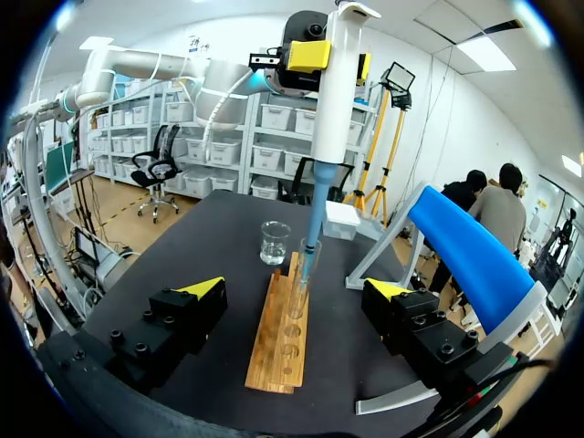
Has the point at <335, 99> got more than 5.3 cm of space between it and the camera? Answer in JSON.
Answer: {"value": true}
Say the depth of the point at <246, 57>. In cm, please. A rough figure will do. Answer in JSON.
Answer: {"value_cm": 26}
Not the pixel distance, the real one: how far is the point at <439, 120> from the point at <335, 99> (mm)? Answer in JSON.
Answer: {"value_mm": 2855}
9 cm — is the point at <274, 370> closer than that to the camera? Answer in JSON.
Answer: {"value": false}
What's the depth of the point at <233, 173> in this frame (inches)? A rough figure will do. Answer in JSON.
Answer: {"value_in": 85}
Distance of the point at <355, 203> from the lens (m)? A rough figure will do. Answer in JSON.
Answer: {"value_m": 1.87}
